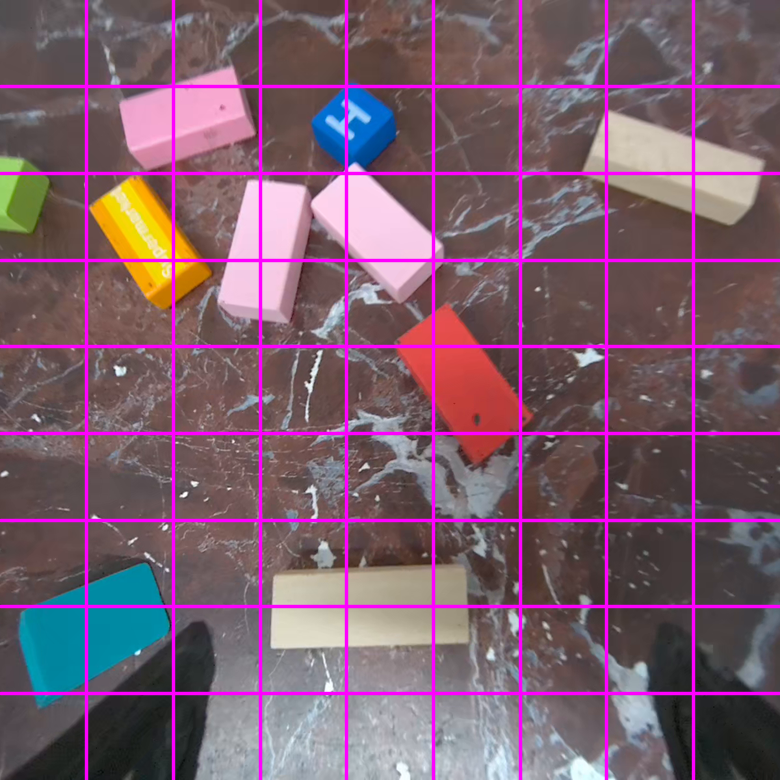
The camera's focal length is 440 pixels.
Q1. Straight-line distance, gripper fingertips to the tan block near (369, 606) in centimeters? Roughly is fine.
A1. around 8 cm

